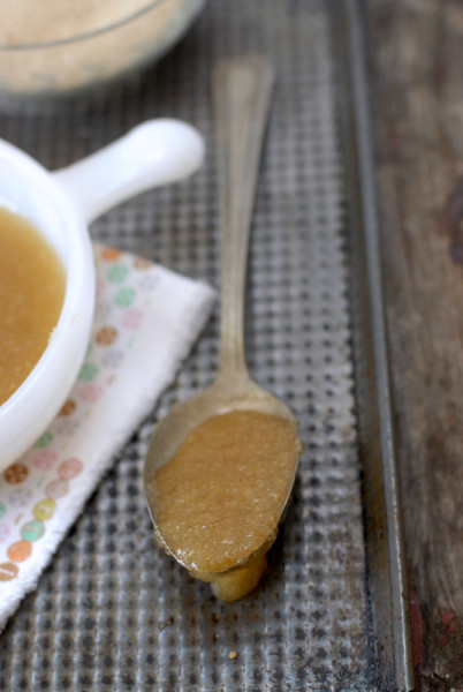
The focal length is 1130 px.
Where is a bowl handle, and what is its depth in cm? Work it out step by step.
Pixel: (131, 165)
Edge pixels: (67, 195), (199, 135)
Size in the image = √((199 - 67)² + (195 - 135)²) = 145 px
Real size ≈ 4.0 cm
Depth = focal length · real size / size in the image = 1130 · 4.0 / 145 = 31.2 cm
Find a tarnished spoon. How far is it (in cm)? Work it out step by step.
Pixel: (236, 218)
Edge pixels: (181, 559), (250, 57)
Size in the image = √((250 - 181)² + (559 - 57)²) = 507 px
Real size ≈ 15.4 cm
Depth = focal length · real size / size in the image = 1130 · 15.4 / 507 = 34.3 cm
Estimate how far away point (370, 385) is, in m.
0.31
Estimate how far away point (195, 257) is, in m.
0.35
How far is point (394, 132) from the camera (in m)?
0.38
